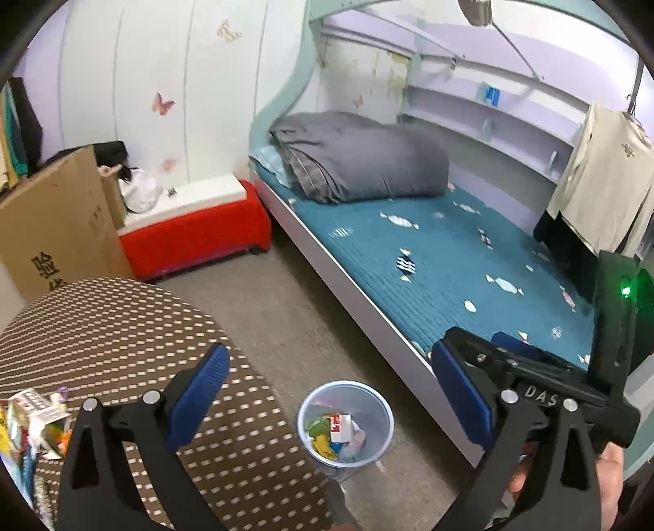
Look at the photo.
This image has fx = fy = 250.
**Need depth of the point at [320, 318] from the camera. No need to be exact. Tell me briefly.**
The point at [320, 318] is at a depth of 1123 millimetres.

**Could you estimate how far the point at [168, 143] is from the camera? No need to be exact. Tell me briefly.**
The depth of the point at [168, 143] is 1011 millimetres.

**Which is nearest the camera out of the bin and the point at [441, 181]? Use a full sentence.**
Of the bin and the point at [441, 181], the one in front from the camera's view is the bin.

